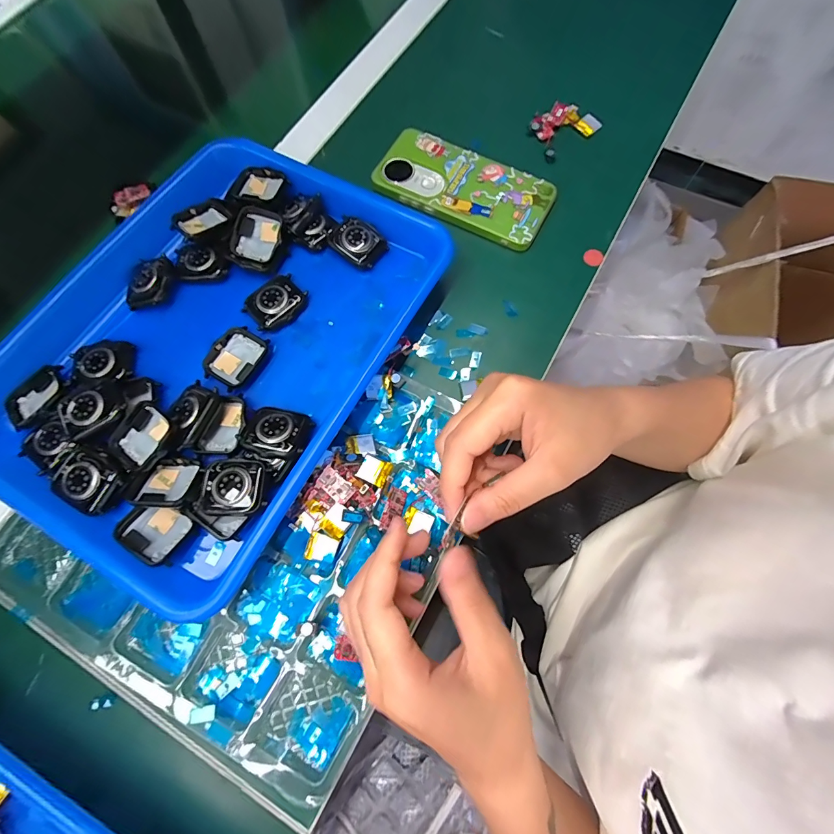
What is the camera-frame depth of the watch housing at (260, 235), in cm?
31.3
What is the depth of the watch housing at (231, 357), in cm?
29.2
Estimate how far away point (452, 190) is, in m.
0.34
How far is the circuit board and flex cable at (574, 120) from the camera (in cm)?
36.2
